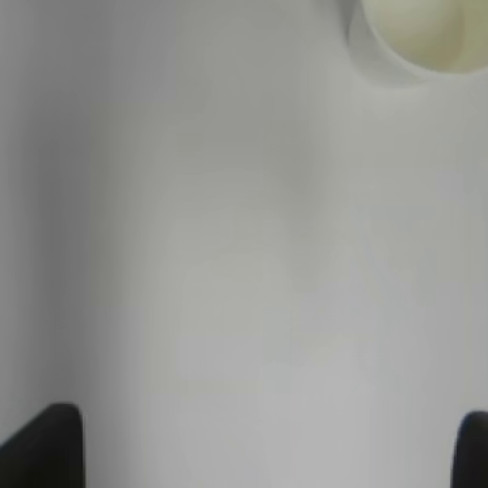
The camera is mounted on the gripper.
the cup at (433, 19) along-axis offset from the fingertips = 27.1 centimeters
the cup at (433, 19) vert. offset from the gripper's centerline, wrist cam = Up by 6.5 centimeters
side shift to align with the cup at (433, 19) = Right by 8.4 centimeters
